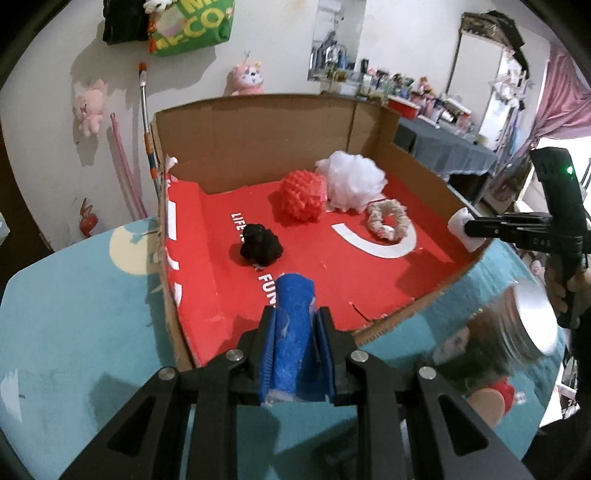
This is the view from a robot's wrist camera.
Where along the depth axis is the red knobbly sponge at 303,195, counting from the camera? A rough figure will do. 247 millimeters
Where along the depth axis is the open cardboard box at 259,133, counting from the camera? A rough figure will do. 263 millimeters
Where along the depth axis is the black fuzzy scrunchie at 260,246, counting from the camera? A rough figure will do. 212 millimeters
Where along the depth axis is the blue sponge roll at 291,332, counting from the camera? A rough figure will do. 108 millimeters
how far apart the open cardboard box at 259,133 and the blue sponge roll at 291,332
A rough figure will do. 256 millimeters
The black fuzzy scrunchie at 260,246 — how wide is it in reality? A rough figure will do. 44 millimeters
